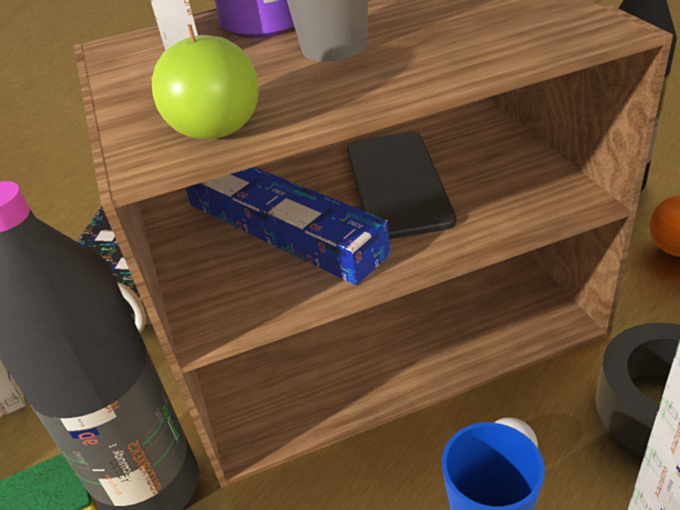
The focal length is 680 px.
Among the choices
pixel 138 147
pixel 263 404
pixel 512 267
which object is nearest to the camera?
pixel 138 147

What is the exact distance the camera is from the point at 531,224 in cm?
56.5

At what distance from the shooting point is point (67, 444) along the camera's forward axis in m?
0.489

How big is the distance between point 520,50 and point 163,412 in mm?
377

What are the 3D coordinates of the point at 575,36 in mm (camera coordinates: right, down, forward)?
(167, -155, 484)

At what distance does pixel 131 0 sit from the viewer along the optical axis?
62.65 inches

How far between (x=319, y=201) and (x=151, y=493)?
10.59 inches

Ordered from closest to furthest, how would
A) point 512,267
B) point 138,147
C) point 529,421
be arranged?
1. point 138,147
2. point 529,421
3. point 512,267

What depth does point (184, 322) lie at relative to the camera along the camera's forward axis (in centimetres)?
52.4

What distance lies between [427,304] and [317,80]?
31.5 cm

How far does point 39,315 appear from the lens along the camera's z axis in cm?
41.4

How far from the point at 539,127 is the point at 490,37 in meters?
0.182

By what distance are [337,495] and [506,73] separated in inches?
14.19

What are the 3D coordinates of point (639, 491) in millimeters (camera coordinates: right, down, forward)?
(211, 167, 479)

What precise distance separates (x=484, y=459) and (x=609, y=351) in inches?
6.74

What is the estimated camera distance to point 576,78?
57.7 cm

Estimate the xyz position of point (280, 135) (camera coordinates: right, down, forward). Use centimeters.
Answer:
(-3.7, -7.5, 42.6)

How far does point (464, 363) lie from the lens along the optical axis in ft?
2.141

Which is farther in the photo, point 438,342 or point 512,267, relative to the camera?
point 512,267

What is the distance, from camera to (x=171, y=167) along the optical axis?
16.22 inches

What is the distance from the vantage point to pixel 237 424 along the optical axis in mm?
629

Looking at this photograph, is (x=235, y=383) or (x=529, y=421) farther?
(x=235, y=383)
